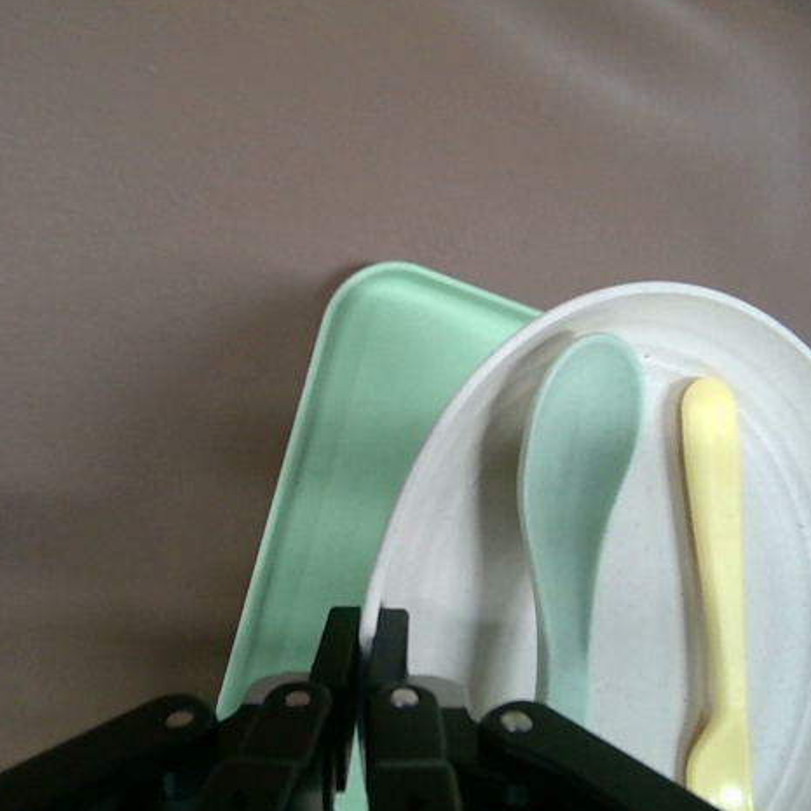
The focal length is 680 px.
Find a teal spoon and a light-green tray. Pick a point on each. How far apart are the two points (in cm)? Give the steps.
Teal spoon: pixel (585, 415), depth: about 17.8 cm
Light-green tray: pixel (407, 332), depth: about 30.2 cm
Offset across the image: about 6.1 cm
Depth offset = 30.2 - 17.8 = 12.4 cm
Total distance = sqrt(offset across the image^2 + depth offset^2) = sqrt(6.1^2 + 12.4^2) = 13.8 cm
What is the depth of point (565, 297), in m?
0.334
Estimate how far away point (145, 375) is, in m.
0.268
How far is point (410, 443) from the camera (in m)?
0.308
